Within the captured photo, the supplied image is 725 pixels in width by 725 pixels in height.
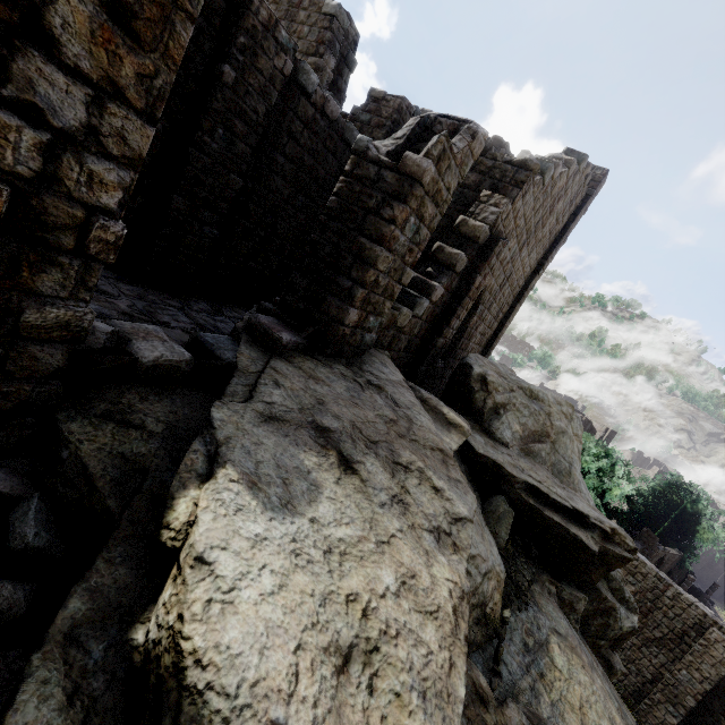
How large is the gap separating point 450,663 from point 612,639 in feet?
39.3

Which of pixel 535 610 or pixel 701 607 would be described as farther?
pixel 701 607

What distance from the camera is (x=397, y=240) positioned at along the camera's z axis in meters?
5.52

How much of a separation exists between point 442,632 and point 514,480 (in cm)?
697

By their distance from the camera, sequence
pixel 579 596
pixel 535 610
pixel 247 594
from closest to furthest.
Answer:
pixel 247 594, pixel 535 610, pixel 579 596

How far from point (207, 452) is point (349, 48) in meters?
17.1

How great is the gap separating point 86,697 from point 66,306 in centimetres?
227

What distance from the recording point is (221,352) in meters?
4.73

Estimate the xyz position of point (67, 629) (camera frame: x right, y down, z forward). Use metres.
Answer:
(-1.48, 1.33, 1.81)

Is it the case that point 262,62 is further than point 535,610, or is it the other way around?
point 262,62

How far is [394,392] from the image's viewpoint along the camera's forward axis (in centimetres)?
585

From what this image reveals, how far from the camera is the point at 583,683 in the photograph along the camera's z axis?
5.78 meters

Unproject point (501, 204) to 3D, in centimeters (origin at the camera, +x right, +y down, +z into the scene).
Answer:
(362, -412, 945)

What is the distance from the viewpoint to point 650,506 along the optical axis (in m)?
40.1

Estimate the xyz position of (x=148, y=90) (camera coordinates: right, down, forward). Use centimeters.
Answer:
(-133, -170, 226)

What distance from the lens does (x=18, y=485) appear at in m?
2.67

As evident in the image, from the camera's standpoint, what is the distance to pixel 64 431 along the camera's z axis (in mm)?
2904

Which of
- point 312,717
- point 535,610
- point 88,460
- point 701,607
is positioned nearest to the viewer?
point 312,717

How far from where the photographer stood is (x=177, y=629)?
1.69 metres

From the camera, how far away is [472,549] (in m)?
5.54

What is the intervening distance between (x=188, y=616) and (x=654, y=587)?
27.7 metres

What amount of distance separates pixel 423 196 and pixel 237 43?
5.13 m

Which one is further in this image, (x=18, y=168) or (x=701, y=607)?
(x=701, y=607)
